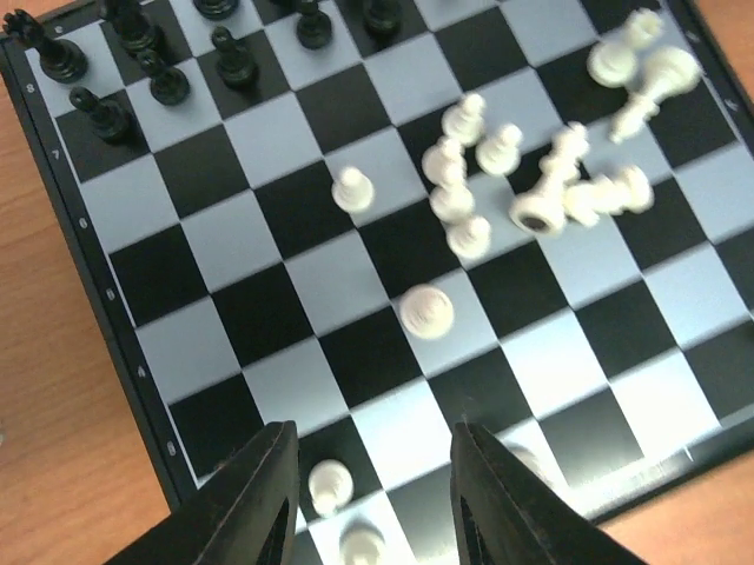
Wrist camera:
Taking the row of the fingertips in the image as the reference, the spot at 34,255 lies above it.
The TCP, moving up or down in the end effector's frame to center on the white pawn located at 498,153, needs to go 0.043 m up.
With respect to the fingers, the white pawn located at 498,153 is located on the right.
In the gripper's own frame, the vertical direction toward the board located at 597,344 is down.
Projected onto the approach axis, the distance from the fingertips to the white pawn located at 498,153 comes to 0.108 m.
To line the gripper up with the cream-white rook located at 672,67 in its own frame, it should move 0.112 m right and 0.073 m up.
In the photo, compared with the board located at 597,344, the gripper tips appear lower.
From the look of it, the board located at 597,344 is 0.177 m from the camera.
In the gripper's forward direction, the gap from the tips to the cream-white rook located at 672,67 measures 0.120 m.
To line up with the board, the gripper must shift right.
